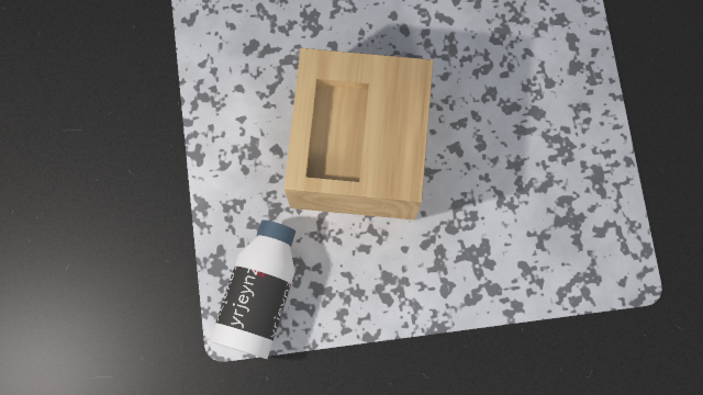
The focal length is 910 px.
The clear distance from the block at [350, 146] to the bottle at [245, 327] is 2.1 cm.
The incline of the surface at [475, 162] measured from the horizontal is 0 degrees.
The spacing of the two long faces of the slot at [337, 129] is 4.2 cm.
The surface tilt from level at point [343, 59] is 0 degrees.
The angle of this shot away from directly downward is 13 degrees.
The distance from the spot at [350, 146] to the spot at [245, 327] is 16.5 cm.
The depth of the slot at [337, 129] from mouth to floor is 1.4 cm.
